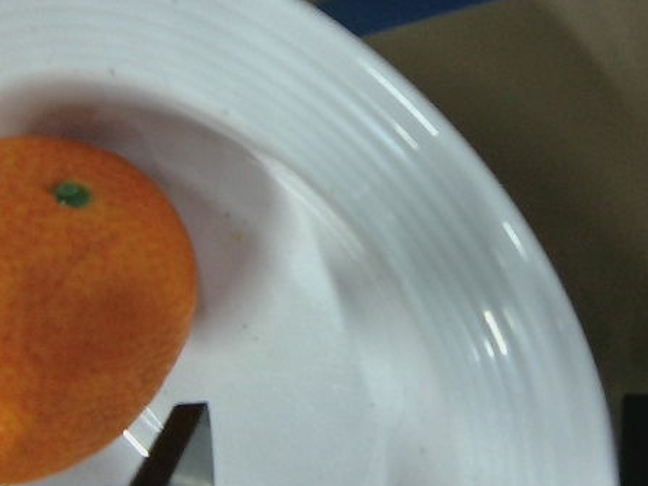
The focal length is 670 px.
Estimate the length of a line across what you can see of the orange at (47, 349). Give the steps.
True size ≈ 7.0 cm
Opposite edges: (47, 137), (47, 476)
Size in pixels = 476 − 137 = 339 px
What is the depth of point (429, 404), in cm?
15.0
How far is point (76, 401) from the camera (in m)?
0.128
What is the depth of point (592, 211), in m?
0.136
